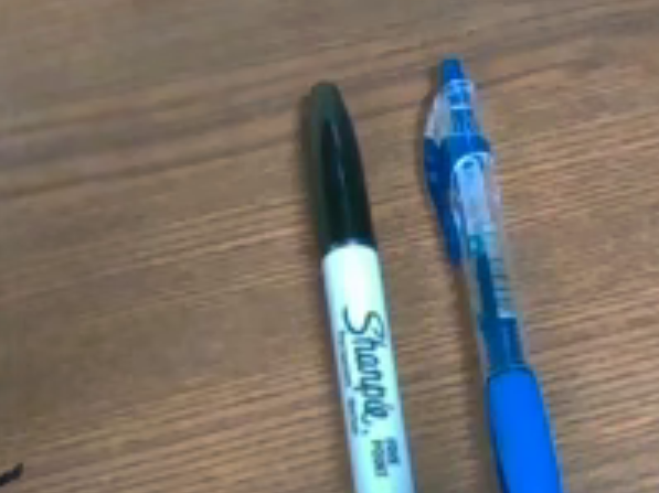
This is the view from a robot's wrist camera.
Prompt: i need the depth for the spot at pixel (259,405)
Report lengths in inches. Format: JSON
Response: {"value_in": 9.3}

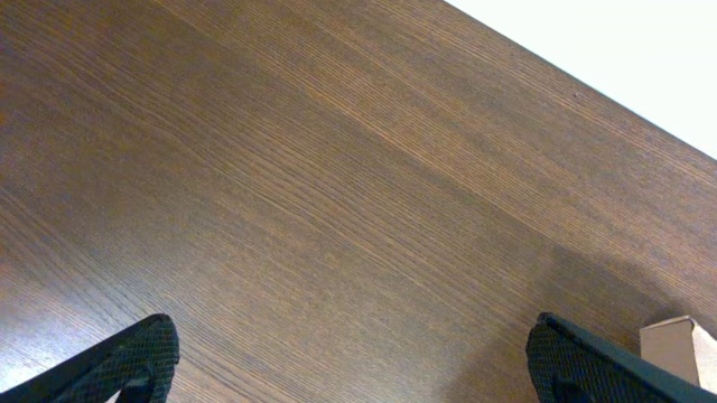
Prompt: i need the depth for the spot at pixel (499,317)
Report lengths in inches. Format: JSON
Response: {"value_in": 13.4}

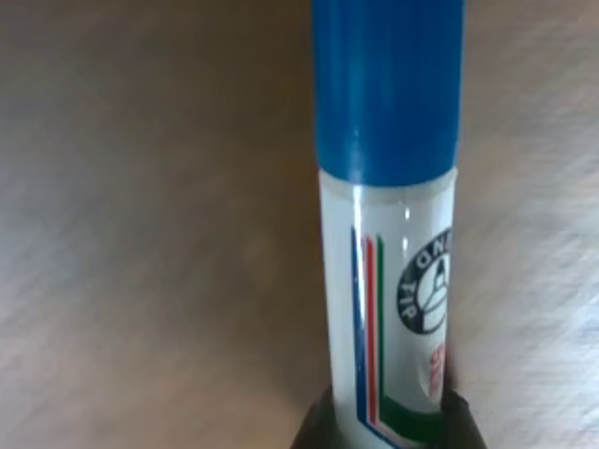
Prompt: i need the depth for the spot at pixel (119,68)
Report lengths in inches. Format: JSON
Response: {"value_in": 3.0}

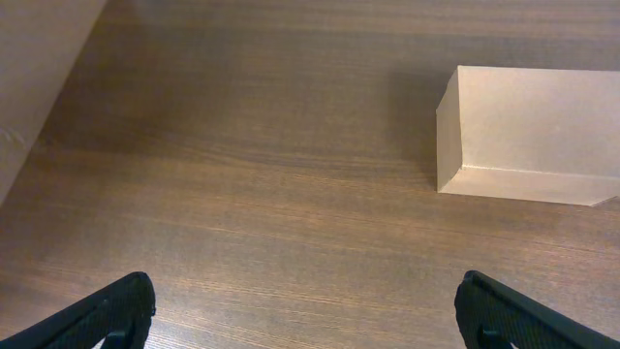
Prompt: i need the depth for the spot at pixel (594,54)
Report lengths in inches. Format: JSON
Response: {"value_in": 19.1}

